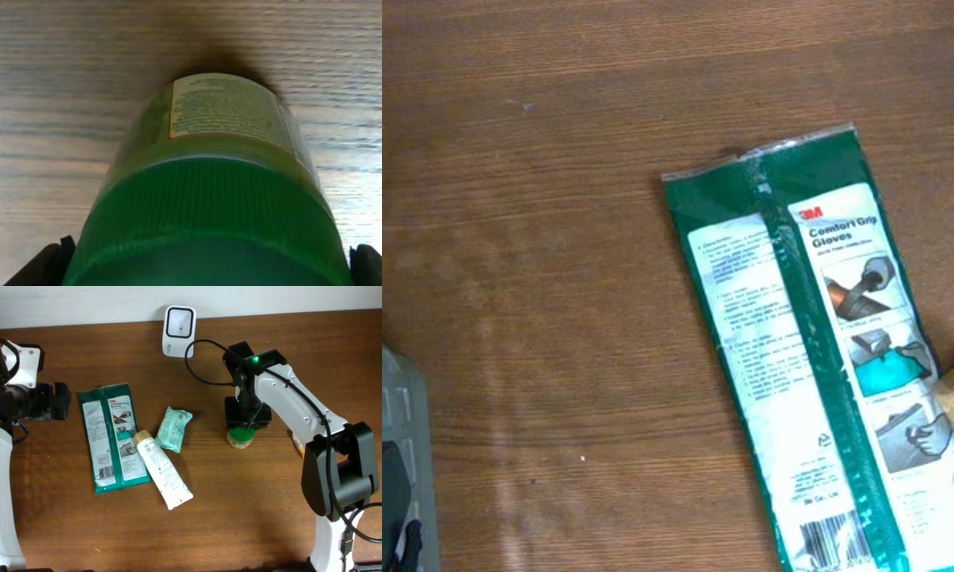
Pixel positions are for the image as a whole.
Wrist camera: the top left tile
Query: What's the distance between the spot at (101,105) and the green ribbed lid at (211,188), in inches? Reply in plain English.
Result: Estimated: 3.3 inches.
Query: Compare the spot at (5,275) with the green ribbed lid at (211,188): which one is closer to the camera? Reply in plain English.
Result: Going with the green ribbed lid at (211,188).
Query: Find the depth of the spot at (56,210). In inches, please. Reply in plain English.
Result: 7.0 inches from the camera.
Query: Length of the straight line joining the spot at (124,95) and the spot at (376,274), in inches? Reply in plain English.
Result: It's about 4.1 inches.
Query: Looking at this photo, is the spot at (376,274) farther from the camera than the spot at (101,105)? Return a boolean.
Result: false
Query: Straight-line distance, the spot at (56,210) to the spot at (269,42), in inches? Reply in plain English.
Result: Roughly 4.6 inches.
Query: Give the depth of the spot at (124,95) relative to the camera. In inches, please. Reply in plain English.
Result: I'd say 5.8 inches.
Query: Which is the more faraway one, the spot at (269,42) or the spot at (375,169)? Reply in plain English.
Result: The spot at (375,169).
